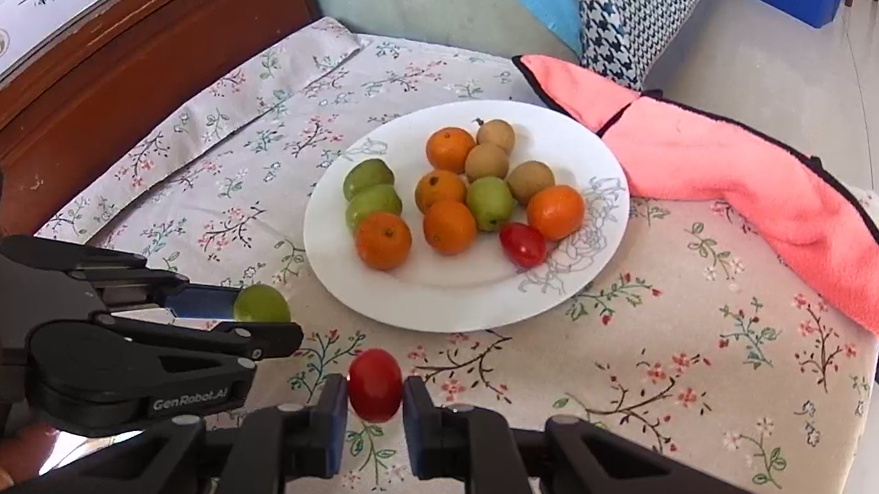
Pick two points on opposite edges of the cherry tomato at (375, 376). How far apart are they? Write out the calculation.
Real size ≈ 2.2 cm
Opposite edges: (375, 348), (375, 422)
Apparent size = 422 - 348 = 74 px
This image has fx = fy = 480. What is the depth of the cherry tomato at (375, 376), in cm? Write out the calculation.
Depth = focal length × real size / apparent size = 480 × 2.2 / 74 = 14.3 cm
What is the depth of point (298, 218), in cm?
33.5
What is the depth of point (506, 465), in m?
0.072
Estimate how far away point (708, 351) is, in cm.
19.7
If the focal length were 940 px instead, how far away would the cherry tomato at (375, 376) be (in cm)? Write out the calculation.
Depth = focal length × real size / apparent size = 940 × 2.2 / 74 = 27.9 cm
